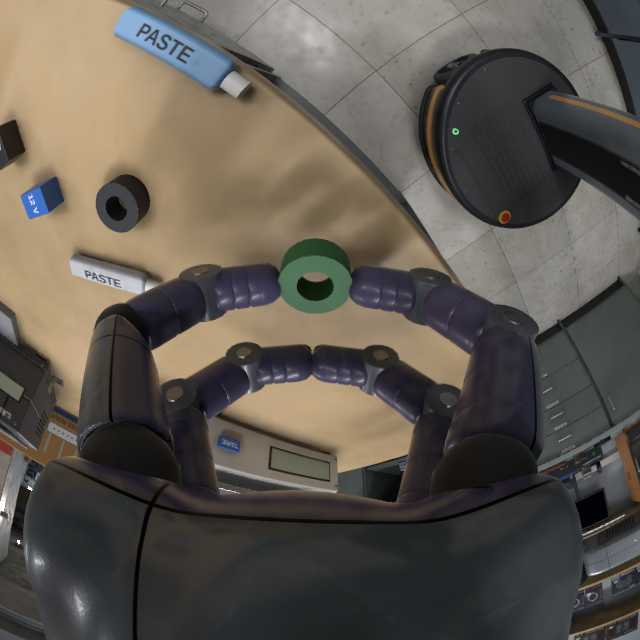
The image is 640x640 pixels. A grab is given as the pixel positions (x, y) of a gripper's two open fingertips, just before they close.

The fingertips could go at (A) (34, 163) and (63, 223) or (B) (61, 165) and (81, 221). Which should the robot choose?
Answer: A

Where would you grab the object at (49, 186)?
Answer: [[37, 167], [56, 221]]

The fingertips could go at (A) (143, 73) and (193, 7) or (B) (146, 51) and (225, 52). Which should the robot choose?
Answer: A

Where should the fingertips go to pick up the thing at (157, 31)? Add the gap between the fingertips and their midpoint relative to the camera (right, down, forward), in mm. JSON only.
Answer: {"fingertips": [[160, 85], [212, 15]], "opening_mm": 42, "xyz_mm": [-61, -121, 73]}

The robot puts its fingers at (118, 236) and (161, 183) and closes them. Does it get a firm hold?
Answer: Yes

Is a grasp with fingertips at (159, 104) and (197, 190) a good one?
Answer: No

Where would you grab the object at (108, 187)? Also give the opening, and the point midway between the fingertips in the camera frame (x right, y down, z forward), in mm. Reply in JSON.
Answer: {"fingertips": [[103, 165], [150, 234]], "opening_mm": 54, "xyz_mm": [-113, -70, 126]}

